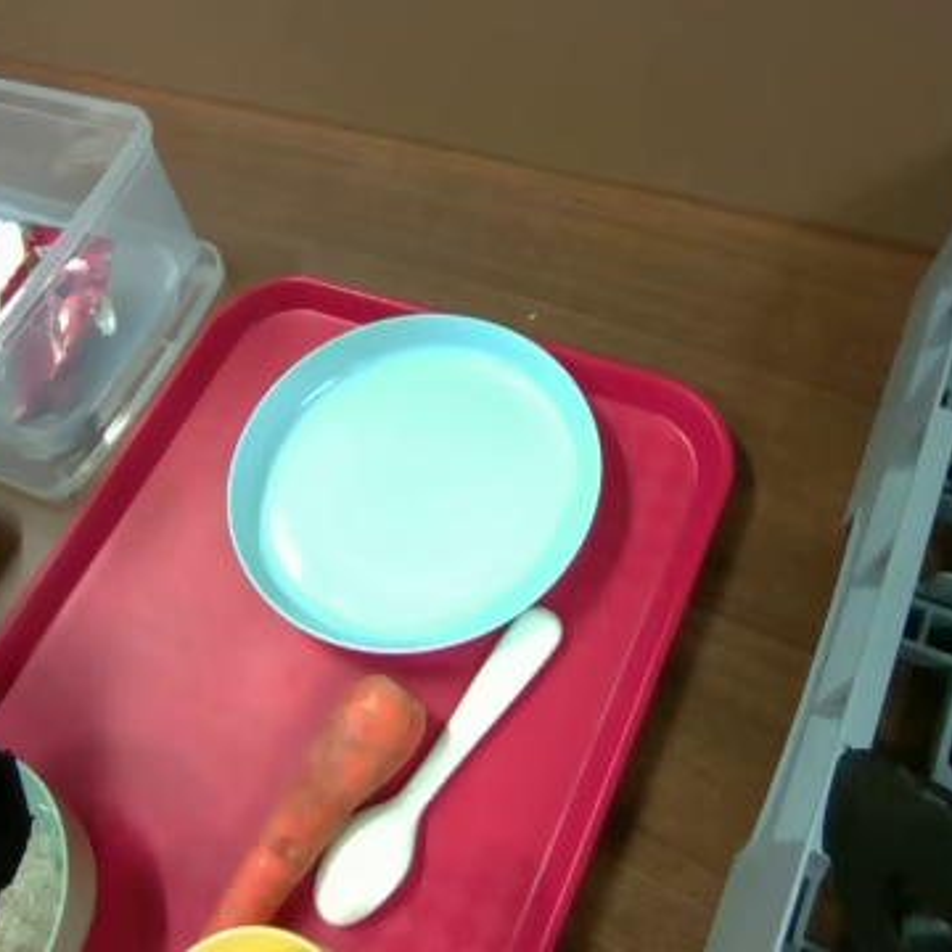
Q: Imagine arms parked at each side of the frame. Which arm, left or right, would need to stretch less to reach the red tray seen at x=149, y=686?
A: left
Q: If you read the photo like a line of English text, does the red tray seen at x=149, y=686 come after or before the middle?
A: before
